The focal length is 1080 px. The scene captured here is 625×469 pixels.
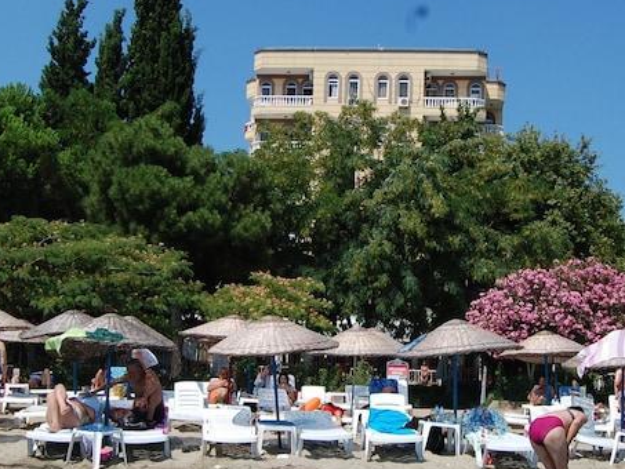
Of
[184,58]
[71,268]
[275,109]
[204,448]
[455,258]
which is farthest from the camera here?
[275,109]

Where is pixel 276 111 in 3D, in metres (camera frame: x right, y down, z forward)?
(-1.82, -6.33, 55.65)

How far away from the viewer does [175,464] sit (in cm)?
1472

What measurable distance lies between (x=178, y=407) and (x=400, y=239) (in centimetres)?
1243

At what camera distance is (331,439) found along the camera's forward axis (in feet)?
51.6

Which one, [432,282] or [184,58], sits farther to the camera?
[184,58]

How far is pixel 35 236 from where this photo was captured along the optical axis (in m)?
24.0

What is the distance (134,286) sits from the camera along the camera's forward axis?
2250 cm

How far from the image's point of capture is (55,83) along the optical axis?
39.0m

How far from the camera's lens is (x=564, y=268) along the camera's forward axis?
24.7 meters

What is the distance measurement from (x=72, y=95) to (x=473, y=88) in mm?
27395

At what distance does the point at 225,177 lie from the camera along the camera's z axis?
31590 mm

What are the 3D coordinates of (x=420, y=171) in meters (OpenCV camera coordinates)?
(2.85, -1.66, 28.45)

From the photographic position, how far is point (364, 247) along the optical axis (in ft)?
96.9

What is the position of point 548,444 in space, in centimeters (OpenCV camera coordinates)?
(265, 236, 1200)

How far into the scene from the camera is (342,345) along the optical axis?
1946 centimetres

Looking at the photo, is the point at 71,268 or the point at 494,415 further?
the point at 71,268

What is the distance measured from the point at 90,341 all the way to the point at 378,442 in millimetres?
4287

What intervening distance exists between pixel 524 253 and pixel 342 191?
5750mm

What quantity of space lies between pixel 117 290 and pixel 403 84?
3731cm

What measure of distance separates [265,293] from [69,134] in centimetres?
1326

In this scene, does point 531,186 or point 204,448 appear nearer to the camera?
point 204,448

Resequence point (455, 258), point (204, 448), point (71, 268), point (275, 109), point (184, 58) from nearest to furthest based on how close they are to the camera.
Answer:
point (204, 448) → point (71, 268) → point (455, 258) → point (184, 58) → point (275, 109)
